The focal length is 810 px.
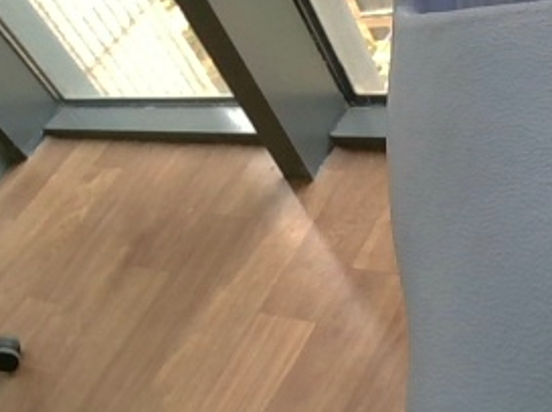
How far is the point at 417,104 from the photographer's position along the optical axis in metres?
0.098

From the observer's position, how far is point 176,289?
49.34 inches

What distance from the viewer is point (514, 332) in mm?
71

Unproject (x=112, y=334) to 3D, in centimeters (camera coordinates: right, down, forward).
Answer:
(-24.9, 19.8, 124.4)

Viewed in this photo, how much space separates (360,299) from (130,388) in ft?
1.169

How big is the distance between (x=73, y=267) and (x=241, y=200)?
330mm

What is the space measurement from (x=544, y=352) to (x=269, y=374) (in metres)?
0.983

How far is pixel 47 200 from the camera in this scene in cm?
166.0

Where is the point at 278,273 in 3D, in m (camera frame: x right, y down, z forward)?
(0.004, 0.099, 1.165)

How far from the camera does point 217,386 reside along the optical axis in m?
1.059

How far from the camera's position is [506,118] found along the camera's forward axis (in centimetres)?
8.3

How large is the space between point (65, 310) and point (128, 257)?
0.438ft

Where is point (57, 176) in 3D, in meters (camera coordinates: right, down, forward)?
(-0.448, -0.056, 1.725)

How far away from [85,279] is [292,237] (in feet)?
1.306

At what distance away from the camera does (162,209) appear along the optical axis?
4.747 feet

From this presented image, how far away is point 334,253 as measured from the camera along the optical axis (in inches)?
44.81

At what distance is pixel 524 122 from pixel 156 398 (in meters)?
1.066

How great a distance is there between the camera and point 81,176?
167.9cm
